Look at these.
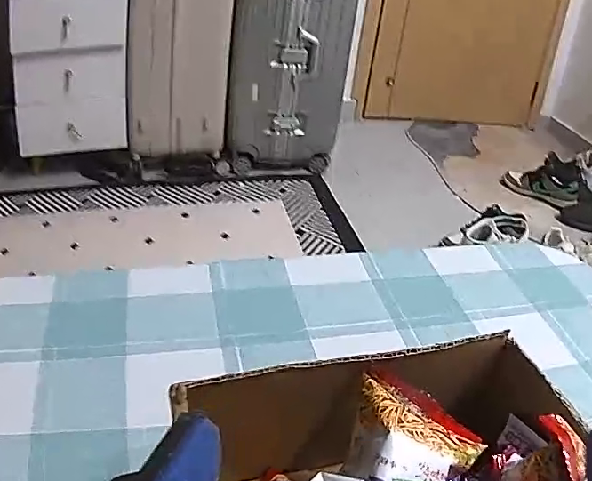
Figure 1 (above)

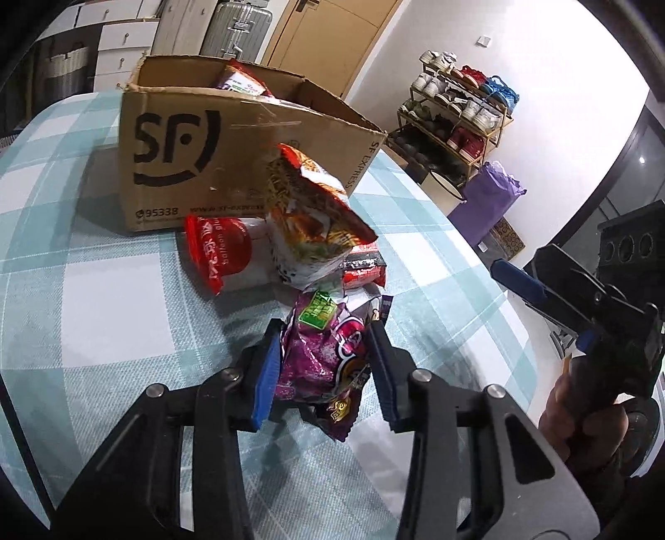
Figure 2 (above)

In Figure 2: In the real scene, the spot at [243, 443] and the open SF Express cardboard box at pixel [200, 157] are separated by 15.0 cm, point to point.
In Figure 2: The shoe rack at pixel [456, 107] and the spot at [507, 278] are 151.3 cm apart.
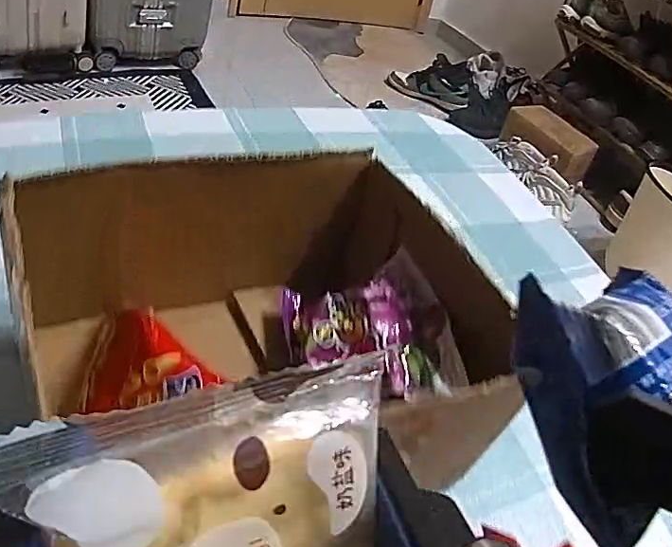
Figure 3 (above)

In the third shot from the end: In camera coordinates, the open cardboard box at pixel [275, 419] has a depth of 29.4 cm.
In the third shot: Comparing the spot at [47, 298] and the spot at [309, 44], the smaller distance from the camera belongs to the spot at [47, 298].
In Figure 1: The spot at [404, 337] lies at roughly 46.3 cm from the camera.
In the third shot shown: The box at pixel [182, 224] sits 29.3 cm from the camera.
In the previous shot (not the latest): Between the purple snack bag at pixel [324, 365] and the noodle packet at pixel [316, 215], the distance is 6.2 cm.
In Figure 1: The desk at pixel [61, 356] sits 40.9 cm from the camera.
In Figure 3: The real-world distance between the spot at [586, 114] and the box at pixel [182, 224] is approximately 160.9 cm.
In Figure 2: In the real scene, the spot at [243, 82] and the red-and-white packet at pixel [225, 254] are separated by 14.1 cm, point to point.
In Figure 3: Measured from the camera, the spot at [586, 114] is 158.9 cm away.
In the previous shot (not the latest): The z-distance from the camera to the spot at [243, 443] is 9.7 cm.
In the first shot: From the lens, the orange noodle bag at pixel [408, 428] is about 25.8 cm away.
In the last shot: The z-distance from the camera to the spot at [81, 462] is 8.0 cm.
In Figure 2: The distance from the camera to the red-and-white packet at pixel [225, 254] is 13.6 cm.
